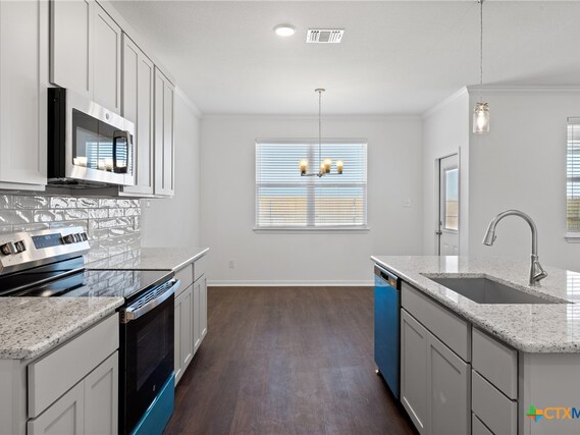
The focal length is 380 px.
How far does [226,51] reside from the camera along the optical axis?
3.50m

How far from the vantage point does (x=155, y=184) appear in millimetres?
2990

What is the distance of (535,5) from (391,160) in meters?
3.44

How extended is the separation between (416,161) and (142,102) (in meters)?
4.65

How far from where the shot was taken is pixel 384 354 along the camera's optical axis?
2665 millimetres

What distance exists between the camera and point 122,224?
3.12m

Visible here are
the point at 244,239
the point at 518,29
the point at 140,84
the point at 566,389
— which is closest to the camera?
the point at 566,389

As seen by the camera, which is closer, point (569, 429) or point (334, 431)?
point (569, 429)

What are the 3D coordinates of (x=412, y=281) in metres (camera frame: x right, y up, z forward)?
(0.65, -0.34, 2.04)

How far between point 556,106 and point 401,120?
2.07 meters

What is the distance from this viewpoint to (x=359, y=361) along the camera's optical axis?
3.19 meters

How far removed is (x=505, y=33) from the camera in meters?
3.19

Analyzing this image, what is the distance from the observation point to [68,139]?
1.66 metres

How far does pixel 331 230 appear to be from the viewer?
6.11 meters

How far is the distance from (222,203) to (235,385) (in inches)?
145

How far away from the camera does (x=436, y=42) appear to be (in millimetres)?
3356

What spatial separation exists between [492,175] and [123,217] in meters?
4.16

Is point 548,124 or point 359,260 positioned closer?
point 548,124

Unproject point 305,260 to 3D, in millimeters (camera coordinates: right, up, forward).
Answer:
(244, -686, 6116)

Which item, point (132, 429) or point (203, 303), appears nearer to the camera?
point (132, 429)

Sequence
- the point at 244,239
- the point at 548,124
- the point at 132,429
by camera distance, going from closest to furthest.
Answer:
the point at 132,429 < the point at 548,124 < the point at 244,239

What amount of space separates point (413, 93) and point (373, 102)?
0.59 m

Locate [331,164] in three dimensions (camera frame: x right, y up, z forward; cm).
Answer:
(68, 86, 618)
